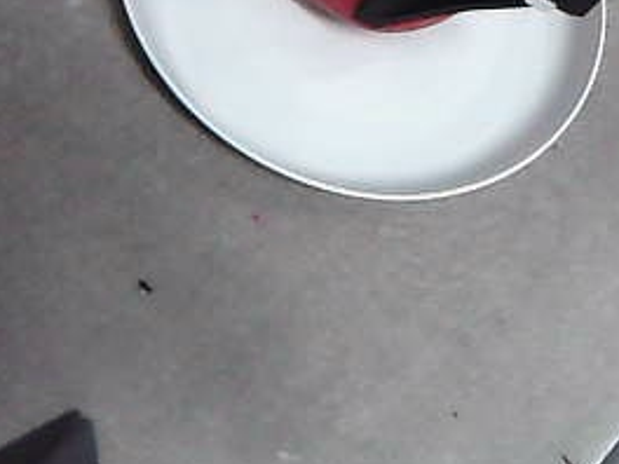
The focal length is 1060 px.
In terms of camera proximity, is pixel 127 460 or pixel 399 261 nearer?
pixel 127 460

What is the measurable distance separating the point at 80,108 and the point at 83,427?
0.267 m

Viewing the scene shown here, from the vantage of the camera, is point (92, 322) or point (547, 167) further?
point (547, 167)

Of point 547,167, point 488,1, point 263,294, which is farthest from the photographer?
point 547,167

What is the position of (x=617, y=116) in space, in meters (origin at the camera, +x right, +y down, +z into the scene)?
(0.125, -0.047, 0.420)

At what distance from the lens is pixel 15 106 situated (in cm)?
37.7

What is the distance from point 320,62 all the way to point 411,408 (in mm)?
131

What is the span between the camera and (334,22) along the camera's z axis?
0.403m

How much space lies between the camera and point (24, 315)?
0.357m

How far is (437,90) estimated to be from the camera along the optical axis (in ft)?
1.323

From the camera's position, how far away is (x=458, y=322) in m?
0.382

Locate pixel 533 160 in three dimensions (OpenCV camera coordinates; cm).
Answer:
(8.3, -2.7, 39.0)

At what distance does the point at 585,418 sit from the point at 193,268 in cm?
14.8

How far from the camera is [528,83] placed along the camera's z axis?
0.410 metres

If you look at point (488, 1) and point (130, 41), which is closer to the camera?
point (488, 1)

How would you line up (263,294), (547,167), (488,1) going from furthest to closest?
(547,167) → (263,294) → (488,1)

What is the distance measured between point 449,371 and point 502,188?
7.4cm

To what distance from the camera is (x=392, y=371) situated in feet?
1.222

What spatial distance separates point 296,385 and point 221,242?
0.181 ft

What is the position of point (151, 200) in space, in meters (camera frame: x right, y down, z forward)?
(-0.053, -0.011, 0.375)

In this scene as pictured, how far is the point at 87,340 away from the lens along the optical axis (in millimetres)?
358

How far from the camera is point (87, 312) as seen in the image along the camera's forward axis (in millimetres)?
361

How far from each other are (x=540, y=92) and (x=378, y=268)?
9.7 centimetres
